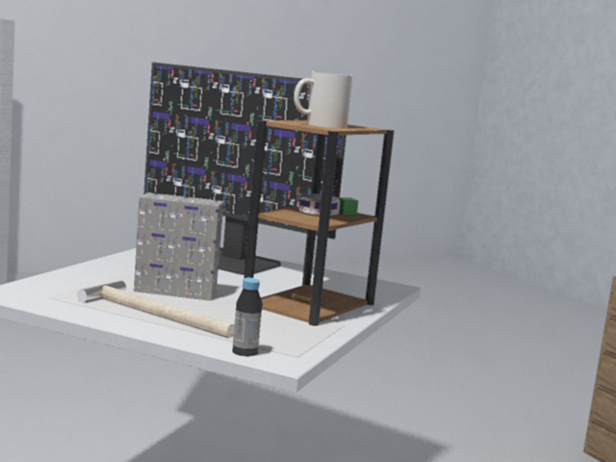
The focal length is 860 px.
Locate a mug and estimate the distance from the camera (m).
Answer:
(326, 99), 1.697 m

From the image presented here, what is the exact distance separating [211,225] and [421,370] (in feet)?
6.712

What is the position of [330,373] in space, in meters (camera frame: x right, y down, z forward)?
(0.091, 0.573, 3.448)

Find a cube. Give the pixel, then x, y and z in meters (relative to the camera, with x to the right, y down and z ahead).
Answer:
(347,206), at (0.084, -0.052, 1.818)

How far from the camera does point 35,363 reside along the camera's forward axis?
3249mm

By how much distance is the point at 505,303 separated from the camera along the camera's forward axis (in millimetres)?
4819

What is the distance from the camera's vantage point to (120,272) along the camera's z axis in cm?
194.7

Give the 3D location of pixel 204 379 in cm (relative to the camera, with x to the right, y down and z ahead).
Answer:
(-39.1, 56.2, 325.4)

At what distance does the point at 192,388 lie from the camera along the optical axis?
10.365 feet

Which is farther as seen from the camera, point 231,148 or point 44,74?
point 44,74

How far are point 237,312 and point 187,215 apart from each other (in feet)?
1.161

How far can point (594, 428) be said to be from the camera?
2882 millimetres

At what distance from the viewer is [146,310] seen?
5.450 ft

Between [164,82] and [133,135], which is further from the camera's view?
[133,135]

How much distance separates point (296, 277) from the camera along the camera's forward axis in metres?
2.062

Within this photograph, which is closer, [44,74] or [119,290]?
[119,290]

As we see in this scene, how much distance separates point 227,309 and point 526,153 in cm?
402.0

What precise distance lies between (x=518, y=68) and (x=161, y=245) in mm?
4164

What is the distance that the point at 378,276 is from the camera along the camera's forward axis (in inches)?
202.90
